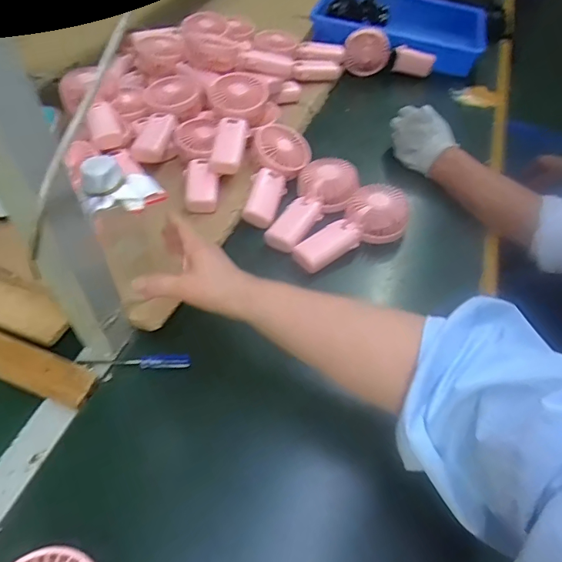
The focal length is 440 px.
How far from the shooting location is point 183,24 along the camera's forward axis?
0.85 meters

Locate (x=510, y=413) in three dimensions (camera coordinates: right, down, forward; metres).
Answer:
(0.136, 0.079, 0.264)

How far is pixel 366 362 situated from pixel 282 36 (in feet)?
2.51

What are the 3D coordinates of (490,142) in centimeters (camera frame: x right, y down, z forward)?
(36.6, -24.2, 77.6)

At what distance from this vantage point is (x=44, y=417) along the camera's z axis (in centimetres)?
45.0

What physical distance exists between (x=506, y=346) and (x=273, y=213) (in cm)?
37.9

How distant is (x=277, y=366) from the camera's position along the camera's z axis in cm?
55.7

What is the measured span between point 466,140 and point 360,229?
355 mm

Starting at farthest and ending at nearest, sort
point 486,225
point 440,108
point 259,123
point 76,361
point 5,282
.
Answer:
point 440,108 > point 259,123 > point 486,225 > point 5,282 > point 76,361

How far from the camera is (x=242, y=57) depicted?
2.390 ft

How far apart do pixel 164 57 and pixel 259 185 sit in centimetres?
30.7

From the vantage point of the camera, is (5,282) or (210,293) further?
(5,282)

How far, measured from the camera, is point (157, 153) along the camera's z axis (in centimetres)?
65.2

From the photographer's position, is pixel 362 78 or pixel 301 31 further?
pixel 301 31

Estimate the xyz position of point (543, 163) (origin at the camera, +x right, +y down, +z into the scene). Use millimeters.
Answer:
(638, -286, 1079)

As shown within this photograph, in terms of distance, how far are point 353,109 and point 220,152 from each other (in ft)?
1.24

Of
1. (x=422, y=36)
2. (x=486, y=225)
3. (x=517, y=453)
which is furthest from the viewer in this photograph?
(x=422, y=36)

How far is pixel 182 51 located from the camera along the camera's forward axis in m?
0.74

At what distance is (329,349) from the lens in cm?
39.5

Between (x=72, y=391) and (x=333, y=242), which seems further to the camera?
(x=333, y=242)

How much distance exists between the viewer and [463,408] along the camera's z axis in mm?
297

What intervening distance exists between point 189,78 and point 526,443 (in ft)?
2.21

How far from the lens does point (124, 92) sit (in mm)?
732
